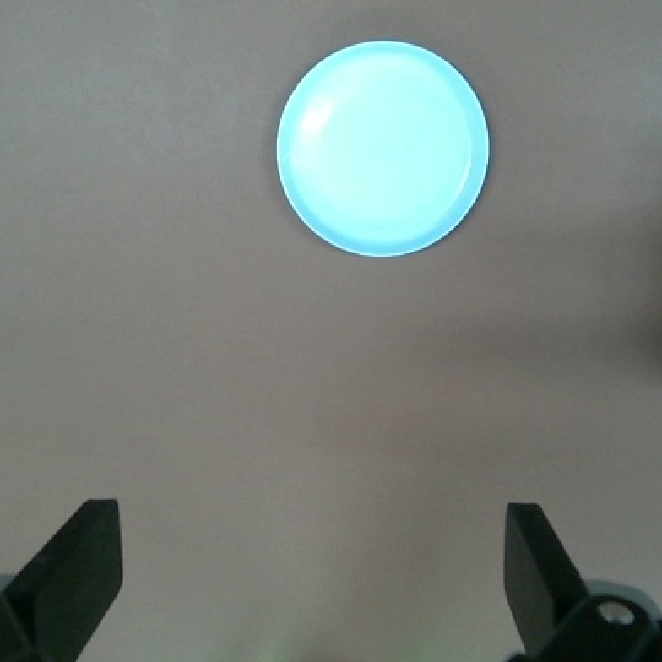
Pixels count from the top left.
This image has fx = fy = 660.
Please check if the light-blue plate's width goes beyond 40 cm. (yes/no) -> No
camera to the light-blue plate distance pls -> Approximately 58.4 cm
